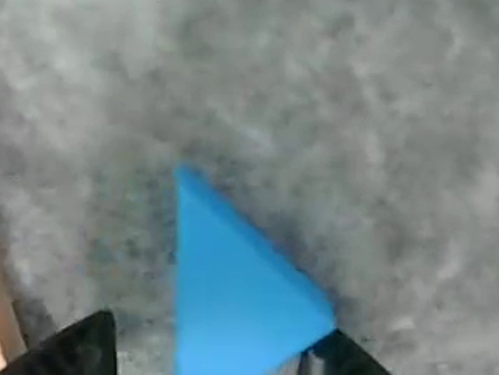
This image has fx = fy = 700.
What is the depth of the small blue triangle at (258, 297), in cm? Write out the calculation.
Real size ≈ 2.4 cm
Edge pixels: (176, 297), (327, 298)
Size in the image = √((327 - 176)² + (298 - 297)²) = 151 px
Distance = focal length · real size / size in the image = 700 · 2.4 / 151 = 11.1 cm
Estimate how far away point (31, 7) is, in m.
0.09
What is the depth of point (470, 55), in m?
0.10
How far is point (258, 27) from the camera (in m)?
0.09
